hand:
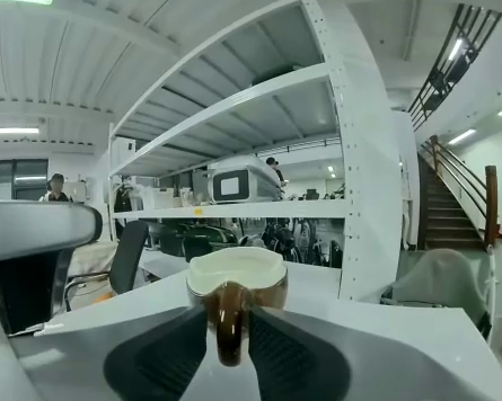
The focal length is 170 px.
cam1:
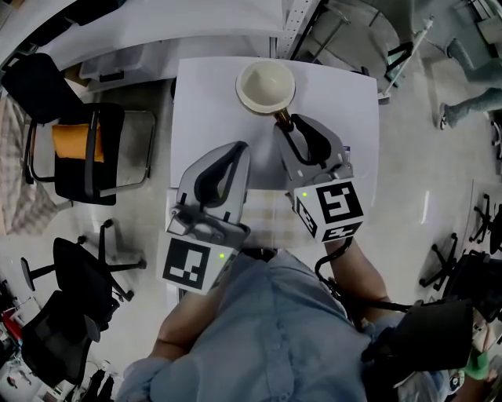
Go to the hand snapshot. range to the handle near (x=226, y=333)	8 centimetres
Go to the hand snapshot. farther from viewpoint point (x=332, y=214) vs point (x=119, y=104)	point (x=119, y=104)
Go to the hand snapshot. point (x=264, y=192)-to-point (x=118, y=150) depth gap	327 centimetres
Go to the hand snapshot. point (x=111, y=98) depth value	205 centimetres
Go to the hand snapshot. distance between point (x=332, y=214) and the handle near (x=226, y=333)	43 centimetres
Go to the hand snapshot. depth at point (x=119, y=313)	14 centimetres
